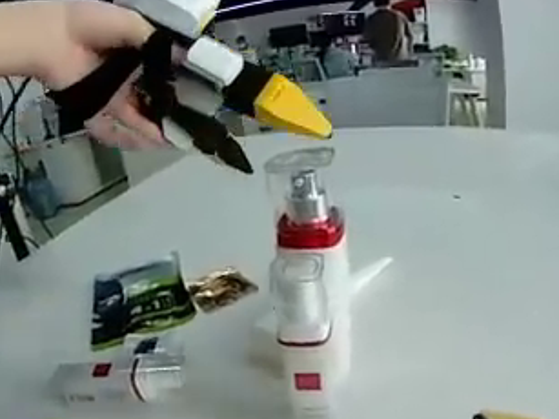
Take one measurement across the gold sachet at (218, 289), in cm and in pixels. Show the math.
Actual size: about 6.5 cm
Edge pixels: (191, 299), (248, 279)
Size in pixels = sqrt((248 - 191)^2 + (299 - 279)^2) = 60 px
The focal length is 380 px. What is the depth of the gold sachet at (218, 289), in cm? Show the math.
Distance = focal length * actual size / size in pixels = 380 * 6.5 / 60 = 41.2 cm
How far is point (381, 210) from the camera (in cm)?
52.7
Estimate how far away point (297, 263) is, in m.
0.198
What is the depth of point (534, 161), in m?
0.639
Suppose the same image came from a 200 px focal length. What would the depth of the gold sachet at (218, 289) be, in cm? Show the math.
Distance = focal length * actual size / size in pixels = 200 * 6.5 / 60 = 21.7 cm
